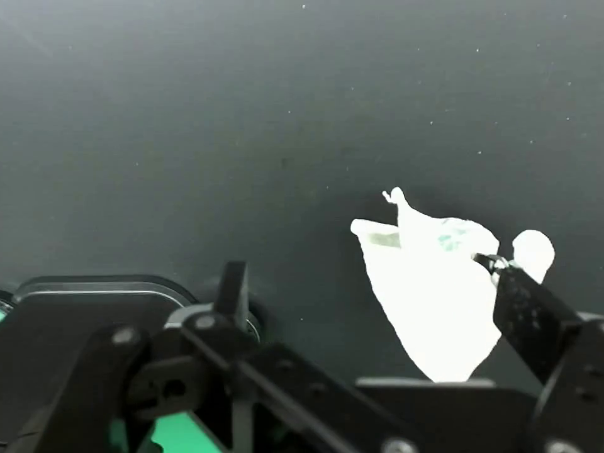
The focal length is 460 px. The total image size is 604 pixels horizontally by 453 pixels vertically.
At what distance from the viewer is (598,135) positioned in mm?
435

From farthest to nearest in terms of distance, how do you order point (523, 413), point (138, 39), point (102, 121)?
1. point (102, 121)
2. point (138, 39)
3. point (523, 413)

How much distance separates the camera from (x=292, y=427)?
0.269 feet

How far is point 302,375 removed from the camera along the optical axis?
0.089 metres

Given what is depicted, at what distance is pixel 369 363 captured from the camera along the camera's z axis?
0.600 m

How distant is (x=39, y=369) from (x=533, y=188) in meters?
0.529

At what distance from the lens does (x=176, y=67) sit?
0.456 m

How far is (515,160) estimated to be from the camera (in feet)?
1.491

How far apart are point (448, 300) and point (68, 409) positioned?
329 millimetres

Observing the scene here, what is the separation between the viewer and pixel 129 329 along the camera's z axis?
0.108 metres

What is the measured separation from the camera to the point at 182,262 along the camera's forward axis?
566 mm

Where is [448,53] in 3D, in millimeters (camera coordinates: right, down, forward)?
(131, -155, 419)

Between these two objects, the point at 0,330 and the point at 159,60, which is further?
the point at 0,330

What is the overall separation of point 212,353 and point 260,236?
1.417 ft

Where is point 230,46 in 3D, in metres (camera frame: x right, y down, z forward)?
(-0.069, -0.172, 0.440)

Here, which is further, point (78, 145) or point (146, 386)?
point (78, 145)

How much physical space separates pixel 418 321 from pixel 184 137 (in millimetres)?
300

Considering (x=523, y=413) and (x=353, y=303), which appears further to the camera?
(x=353, y=303)

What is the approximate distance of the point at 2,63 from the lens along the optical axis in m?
0.476

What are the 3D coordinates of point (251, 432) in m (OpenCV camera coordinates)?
(-0.011, 0.045, 0.099)

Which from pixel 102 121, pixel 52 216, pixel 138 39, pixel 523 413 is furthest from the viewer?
pixel 52 216

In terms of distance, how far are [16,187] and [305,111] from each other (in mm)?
364
